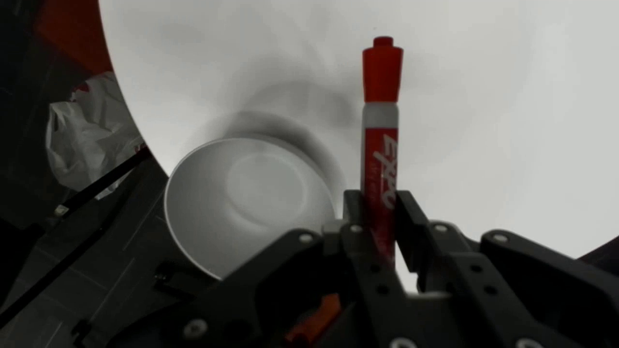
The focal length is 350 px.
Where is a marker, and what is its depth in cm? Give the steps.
Location: (380, 145)
Edges: (362, 148), (397, 150)
Span in the image = √((397 - 362)² + (150 - 148)²) = 35 px
Actual span ≈ 1.5 cm
Distance from the camera = focal length · actual span / span in the image = 350 · 1.5 / 35 = 15.0 cm
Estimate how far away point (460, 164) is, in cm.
36.3
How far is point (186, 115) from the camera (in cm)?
37.2
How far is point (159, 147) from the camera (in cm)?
39.1
